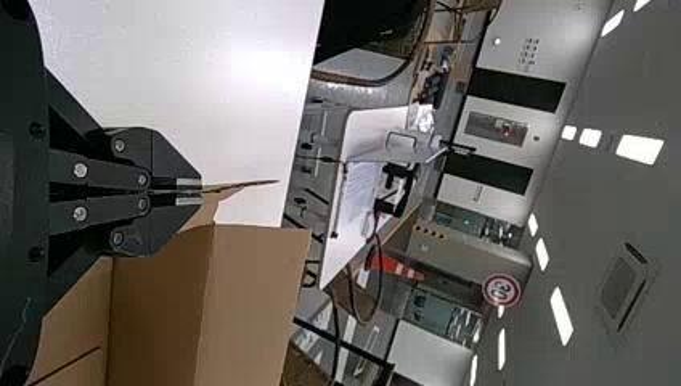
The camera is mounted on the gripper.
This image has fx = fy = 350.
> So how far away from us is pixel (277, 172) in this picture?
492 millimeters.
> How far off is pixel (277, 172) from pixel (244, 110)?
118 millimeters.
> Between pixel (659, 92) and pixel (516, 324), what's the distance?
4828 millimeters.
